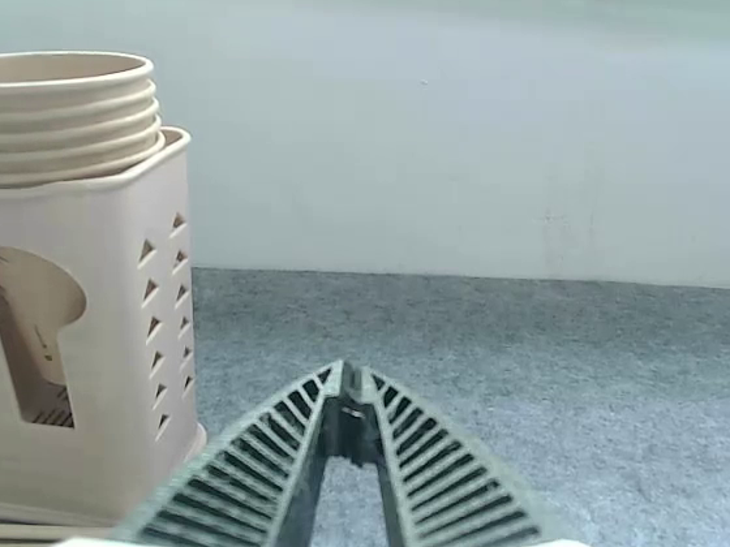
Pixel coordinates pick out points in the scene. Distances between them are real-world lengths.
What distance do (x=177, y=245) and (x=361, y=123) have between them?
0.23m

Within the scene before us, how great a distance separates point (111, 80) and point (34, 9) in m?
0.27

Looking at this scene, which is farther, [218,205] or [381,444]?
[218,205]

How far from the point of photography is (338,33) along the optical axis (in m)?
0.41

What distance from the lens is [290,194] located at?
0.46 m

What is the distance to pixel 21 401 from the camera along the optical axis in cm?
23.1

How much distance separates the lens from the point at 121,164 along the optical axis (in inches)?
7.68

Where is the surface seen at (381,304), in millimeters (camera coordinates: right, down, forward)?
(13, 24, 452)

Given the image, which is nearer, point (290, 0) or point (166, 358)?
point (166, 358)

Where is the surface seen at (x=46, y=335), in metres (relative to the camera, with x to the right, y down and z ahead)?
(-0.115, 0.022, 0.219)

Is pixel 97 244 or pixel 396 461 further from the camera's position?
pixel 97 244

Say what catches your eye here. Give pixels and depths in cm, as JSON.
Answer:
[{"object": "pale wall", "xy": [480, 111], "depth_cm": 43.6}]

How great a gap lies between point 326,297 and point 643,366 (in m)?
0.23

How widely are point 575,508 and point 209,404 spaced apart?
0.20m

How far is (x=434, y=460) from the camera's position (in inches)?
3.90

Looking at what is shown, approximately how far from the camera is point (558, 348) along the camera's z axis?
41.1cm

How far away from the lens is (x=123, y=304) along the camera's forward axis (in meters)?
0.21

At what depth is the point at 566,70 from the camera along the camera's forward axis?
422 millimetres
